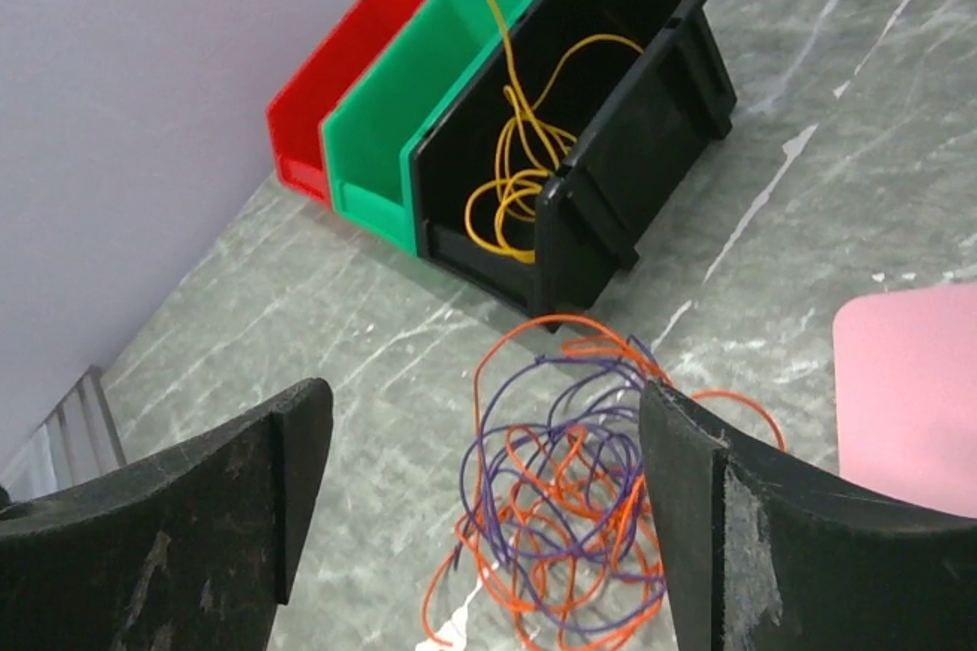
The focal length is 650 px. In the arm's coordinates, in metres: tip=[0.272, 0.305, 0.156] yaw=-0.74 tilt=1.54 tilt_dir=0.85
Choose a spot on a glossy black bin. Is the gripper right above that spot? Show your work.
Glossy black bin: pixel (643, 105)
Where the gripper would land: (690, 570)
Gap right in the image ≈ 0.034 m, after correcting for the viewing angle (in raw pixels, the point is left of the landing spot)
Gap up in the image ≈ 0.190 m
Image right, in the arm's axes = (cos(yaw), sin(yaw)) = (cos(-0.74), sin(-0.74)) = (0.738, -0.674)
Image up, in the arm's axes = (-sin(yaw), cos(yaw)) = (0.674, 0.738)
Move = gap right * image right + gap up * image up = 0.034 * (0.738, -0.674) + 0.190 * (0.674, 0.738) = (0.153, 0.117) m
Goal = tip + move = (0.272, 0.305) + (0.153, 0.117) = (0.425, 0.422) m
Distance to move = sqrt(0.153^2 + 0.117^2) = 0.193 m
Lined up (within 0.02 m)? 0.193 >= 0.02, so no
